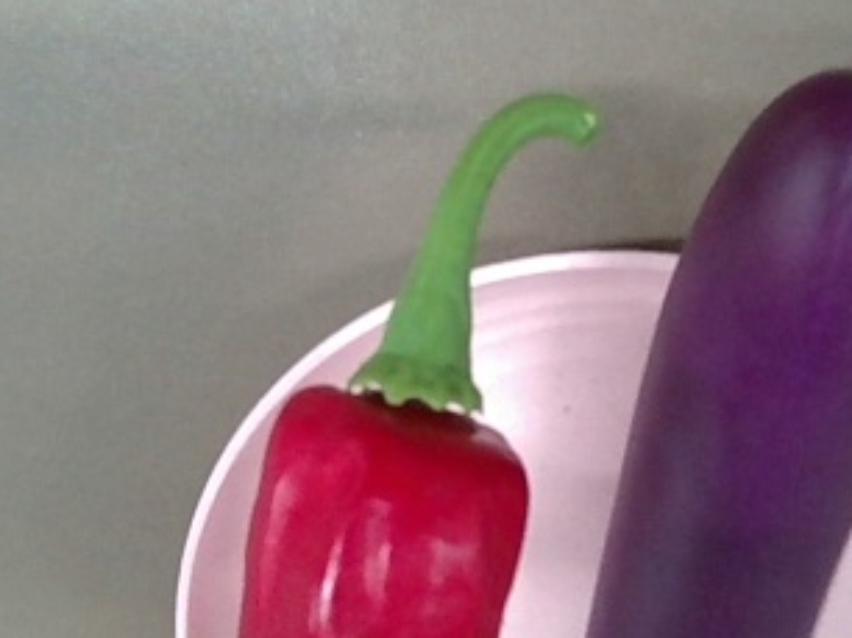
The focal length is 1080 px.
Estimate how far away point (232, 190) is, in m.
0.244
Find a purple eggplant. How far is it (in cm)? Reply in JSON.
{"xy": [794, 305], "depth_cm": 15.6}
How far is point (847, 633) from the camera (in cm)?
23.4
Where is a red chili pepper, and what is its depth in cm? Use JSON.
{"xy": [388, 533], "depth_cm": 11.9}
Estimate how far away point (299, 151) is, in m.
0.238
